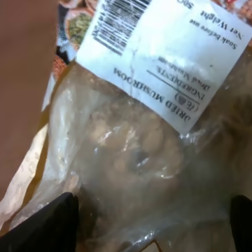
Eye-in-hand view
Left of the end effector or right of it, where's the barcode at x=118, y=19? left
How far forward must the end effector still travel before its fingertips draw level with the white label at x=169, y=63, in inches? 1.0
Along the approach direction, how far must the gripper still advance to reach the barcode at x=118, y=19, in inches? 1.4
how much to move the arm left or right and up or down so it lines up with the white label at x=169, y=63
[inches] 0.2 to the right; 2.2 up
